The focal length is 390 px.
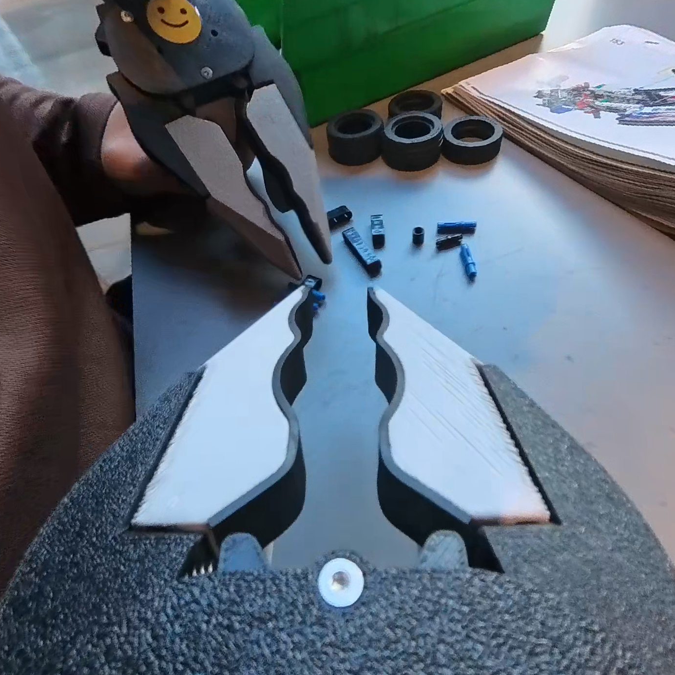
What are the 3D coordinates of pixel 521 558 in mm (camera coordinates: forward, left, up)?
(58, -27, -33)

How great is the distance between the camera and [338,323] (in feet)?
0.717

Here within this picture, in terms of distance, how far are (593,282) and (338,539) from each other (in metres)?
0.185

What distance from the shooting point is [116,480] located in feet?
0.229

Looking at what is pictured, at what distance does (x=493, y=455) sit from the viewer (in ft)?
0.242

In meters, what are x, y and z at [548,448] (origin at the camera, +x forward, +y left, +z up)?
(0.075, -0.041, -0.021)

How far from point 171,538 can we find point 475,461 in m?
0.053

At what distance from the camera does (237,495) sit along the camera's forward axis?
0.220 ft

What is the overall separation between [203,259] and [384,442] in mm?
224

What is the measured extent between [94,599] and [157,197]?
0.286m

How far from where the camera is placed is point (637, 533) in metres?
0.061

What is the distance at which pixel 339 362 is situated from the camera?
0.671ft

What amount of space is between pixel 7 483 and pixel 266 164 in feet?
0.617

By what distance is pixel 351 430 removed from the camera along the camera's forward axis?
0.183 metres

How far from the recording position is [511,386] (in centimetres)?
9.0

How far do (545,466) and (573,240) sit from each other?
20.3cm

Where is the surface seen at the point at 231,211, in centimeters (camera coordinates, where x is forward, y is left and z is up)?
(20.7, 5.5, 6.7)

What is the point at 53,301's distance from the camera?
0.601 ft
